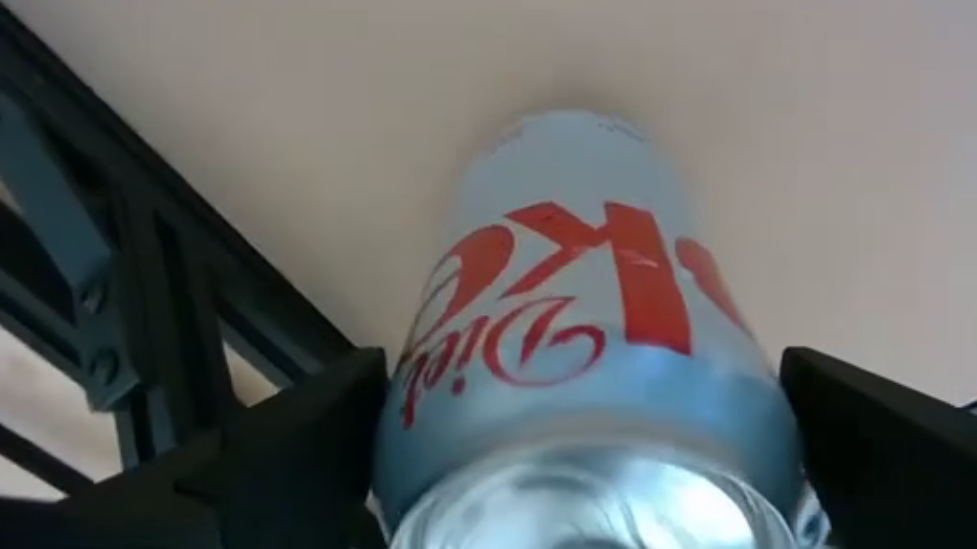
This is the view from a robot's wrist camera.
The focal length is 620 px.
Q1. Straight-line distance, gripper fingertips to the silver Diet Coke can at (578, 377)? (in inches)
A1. 1.4

